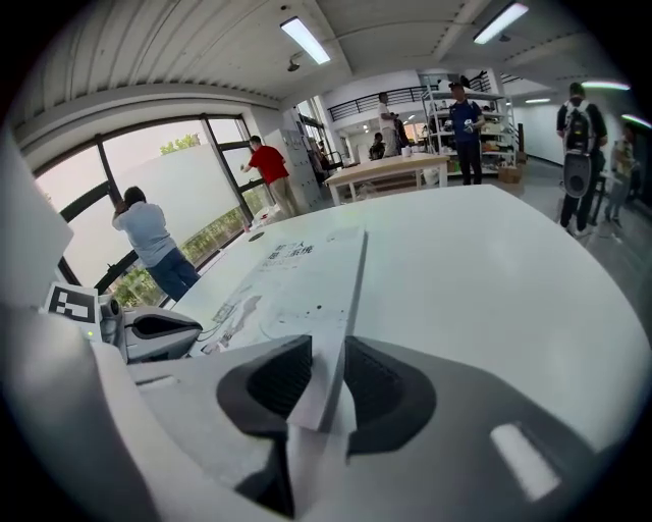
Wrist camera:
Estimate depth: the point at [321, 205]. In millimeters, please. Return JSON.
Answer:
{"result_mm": 3349}
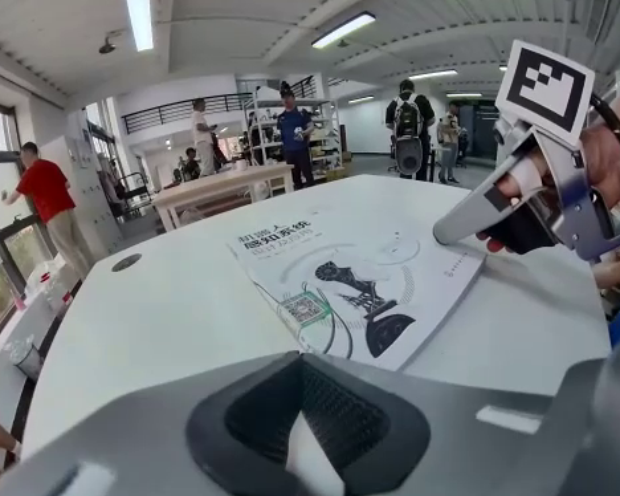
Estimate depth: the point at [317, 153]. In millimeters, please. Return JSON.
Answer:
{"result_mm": 4304}
